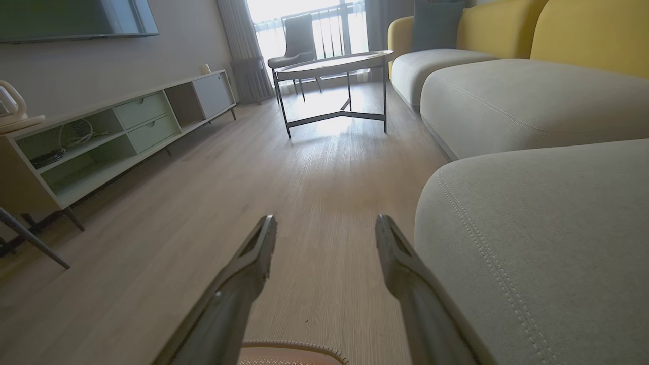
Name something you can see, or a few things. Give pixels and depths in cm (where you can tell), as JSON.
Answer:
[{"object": "chair", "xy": [293, 40], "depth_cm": 319.2}, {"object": "low TV cabinet", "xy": [117, 137], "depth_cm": 142.0}, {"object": "round coffee table", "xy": [334, 64]}]

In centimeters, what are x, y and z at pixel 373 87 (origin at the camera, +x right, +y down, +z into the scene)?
(58.0, -108.4, 288.1)

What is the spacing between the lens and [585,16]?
0.981 metres

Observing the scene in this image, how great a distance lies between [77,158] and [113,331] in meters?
1.310

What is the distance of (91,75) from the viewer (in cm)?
164.1

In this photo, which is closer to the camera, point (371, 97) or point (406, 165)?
point (406, 165)

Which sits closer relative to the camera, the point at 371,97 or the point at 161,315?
the point at 161,315

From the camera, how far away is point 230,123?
261.1 centimetres

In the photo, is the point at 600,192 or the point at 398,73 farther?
the point at 398,73

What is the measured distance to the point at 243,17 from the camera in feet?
10.381

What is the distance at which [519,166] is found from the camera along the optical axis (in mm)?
392

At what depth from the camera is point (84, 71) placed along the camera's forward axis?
1.609m

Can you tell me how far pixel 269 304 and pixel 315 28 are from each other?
12.072 feet

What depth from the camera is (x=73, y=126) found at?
4.443 feet

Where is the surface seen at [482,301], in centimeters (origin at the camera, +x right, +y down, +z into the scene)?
(17.7, 13.4, 27.3)

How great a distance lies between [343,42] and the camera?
3.502 metres

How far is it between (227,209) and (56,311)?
2.115ft

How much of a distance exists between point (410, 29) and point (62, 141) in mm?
2951
